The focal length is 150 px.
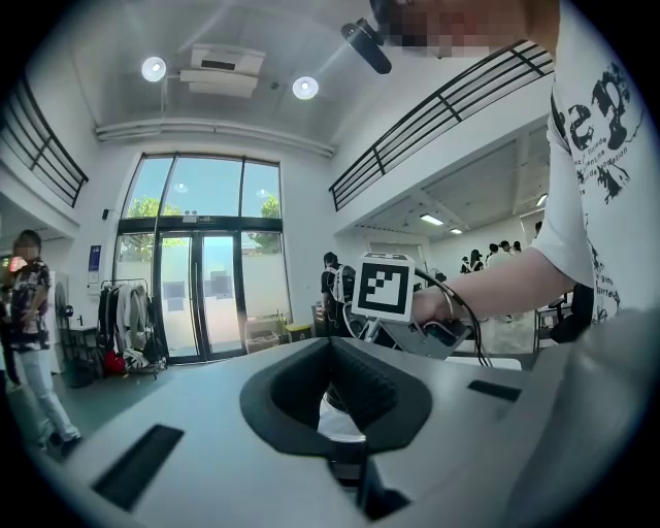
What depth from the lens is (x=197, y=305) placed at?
251.0 centimetres

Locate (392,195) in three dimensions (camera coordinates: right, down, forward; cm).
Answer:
(120.8, -131.9, 276.7)

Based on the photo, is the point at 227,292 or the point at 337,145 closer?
the point at 227,292

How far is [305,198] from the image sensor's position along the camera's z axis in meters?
4.16

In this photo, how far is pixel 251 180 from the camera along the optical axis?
3655mm

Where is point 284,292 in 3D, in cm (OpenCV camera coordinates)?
(-108.7, 69.1, 356.4)

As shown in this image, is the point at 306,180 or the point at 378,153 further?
the point at 306,180

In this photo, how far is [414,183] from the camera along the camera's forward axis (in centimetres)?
236.4

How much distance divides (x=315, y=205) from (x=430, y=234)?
216.07 inches

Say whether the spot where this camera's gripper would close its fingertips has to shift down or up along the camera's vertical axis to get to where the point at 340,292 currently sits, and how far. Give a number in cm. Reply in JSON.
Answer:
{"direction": "down", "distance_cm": 30.6}

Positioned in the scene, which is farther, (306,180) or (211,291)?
(306,180)

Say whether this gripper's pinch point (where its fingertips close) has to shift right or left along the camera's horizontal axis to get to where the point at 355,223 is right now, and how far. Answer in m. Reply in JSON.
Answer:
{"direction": "right", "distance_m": 0.630}

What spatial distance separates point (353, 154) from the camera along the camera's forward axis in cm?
379.9

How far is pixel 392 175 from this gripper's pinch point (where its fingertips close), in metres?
3.38

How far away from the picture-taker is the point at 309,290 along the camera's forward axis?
374.1 cm

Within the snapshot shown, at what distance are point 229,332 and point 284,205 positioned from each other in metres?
3.24

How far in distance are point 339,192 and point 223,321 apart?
4.41 metres

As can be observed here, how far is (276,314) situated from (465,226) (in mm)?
7432

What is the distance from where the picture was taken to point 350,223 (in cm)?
384.8

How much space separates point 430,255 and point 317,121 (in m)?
7.38

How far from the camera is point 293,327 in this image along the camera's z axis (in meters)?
2.93

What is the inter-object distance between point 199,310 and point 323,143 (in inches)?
219.18

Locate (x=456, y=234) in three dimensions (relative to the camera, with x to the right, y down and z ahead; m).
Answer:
(5.680, -1.291, 5.840)

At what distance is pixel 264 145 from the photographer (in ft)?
12.08

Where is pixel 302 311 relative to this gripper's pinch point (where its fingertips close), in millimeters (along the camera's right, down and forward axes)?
(-657, 1103, 3451)
